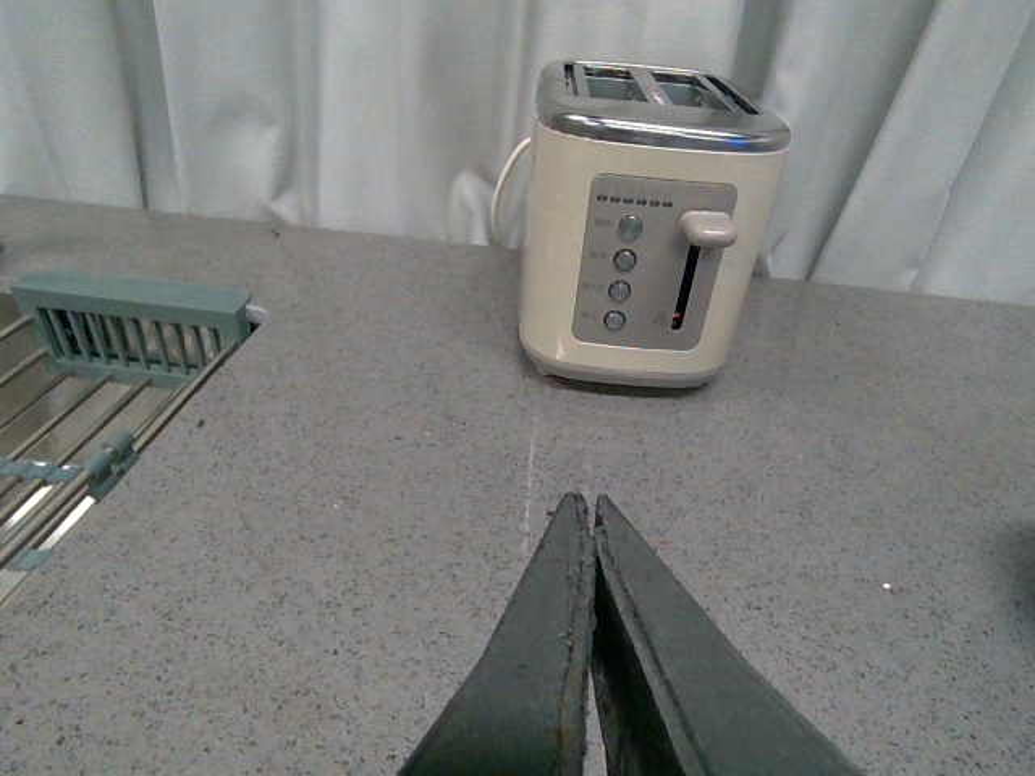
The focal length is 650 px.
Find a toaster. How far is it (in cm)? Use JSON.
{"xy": [655, 160], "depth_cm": 35.8}
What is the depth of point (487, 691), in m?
0.062
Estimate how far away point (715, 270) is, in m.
0.394
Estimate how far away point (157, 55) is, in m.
0.618
